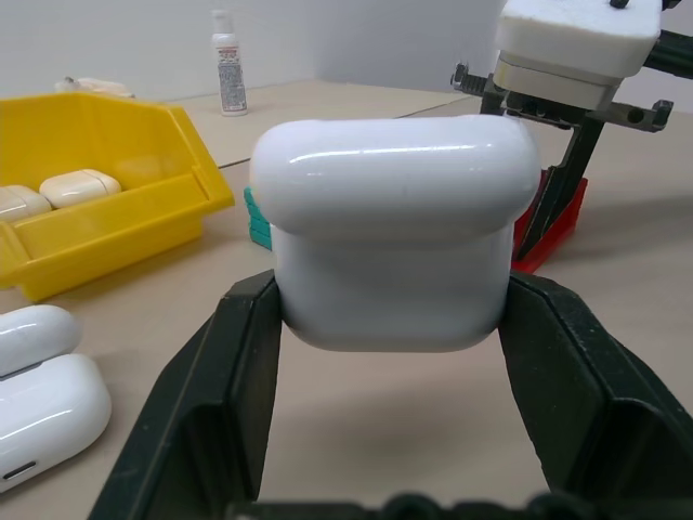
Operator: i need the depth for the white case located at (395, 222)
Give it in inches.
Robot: The white case located at (395, 222) is at a depth of 2.8 in.
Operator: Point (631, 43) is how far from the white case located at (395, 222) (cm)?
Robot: Point (631, 43) lies at a distance from the white case located at (395, 222) of about 11.7 cm.
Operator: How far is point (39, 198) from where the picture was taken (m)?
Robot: The distance between the lens and point (39, 198) is 0.264 m.
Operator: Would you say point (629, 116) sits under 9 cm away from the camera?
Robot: No
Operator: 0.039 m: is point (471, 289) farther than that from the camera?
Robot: Yes
